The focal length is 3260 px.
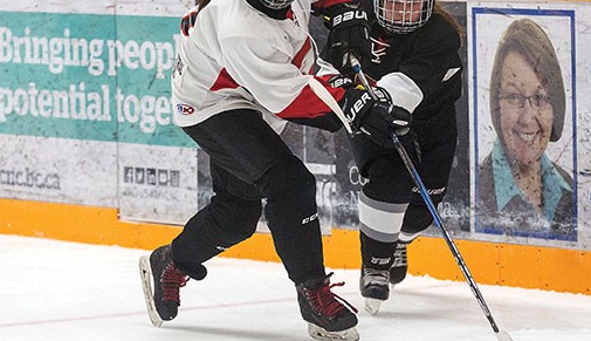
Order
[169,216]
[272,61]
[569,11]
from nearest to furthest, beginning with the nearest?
[272,61] → [569,11] → [169,216]

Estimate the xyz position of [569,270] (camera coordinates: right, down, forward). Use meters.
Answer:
(0.87, 0.32, 10.37)

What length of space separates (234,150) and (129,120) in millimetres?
3506

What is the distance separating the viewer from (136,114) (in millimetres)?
12372

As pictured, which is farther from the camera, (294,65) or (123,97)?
(123,97)

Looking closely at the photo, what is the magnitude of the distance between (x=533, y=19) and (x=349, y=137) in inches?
31.0

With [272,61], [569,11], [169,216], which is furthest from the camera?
[169,216]

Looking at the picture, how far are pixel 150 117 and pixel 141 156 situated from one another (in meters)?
0.19

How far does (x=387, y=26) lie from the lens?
31.1ft

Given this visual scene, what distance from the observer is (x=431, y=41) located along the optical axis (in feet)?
31.3

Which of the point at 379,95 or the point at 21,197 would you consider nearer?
the point at 379,95

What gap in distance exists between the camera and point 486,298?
10358mm

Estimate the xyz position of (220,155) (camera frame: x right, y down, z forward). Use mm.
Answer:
(-209, -42, 9096)

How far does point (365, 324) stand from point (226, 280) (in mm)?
1577

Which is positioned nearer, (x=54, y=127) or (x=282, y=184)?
(x=282, y=184)

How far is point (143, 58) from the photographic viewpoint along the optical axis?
40.2 feet

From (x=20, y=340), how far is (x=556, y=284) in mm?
1937

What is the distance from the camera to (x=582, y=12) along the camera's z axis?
33.4 feet

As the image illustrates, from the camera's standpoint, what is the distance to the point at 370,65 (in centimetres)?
965

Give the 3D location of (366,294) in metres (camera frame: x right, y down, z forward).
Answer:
(0.21, 0.37, 9.75)

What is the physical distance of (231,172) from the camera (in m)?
9.13

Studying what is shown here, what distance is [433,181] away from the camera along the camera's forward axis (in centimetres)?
986

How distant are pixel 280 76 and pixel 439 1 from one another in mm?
2415
